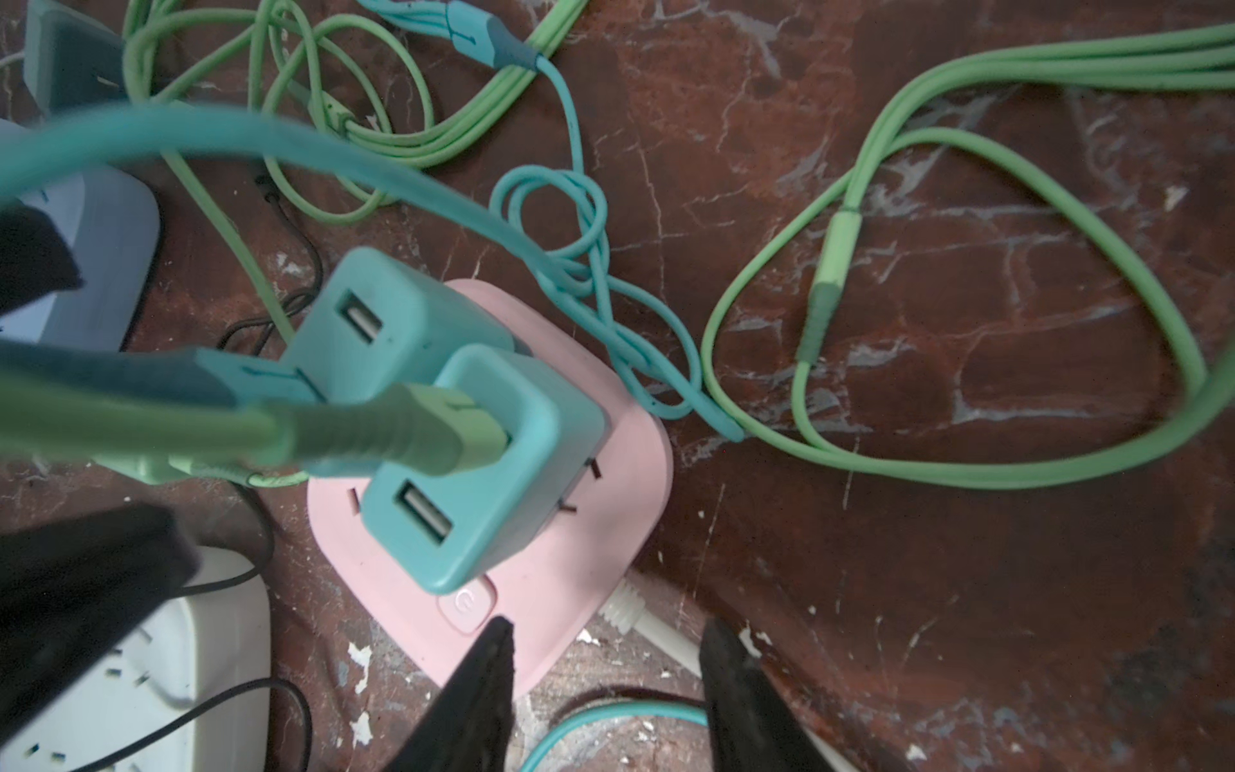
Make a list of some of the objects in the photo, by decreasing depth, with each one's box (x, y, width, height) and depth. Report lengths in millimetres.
- green cable: [123, 0, 464, 341]; 196 mm
- thin black cable: [170, 482, 105, 116]; 179 mm
- teal cable: [520, 701, 188, 71]; 136 mm
- pink power strip: [308, 279, 365, 418]; 119 mm
- teal usb charger: [280, 247, 236, 157]; 83 mm
- teal usb charger: [361, 345, 246, 249]; 79 mm

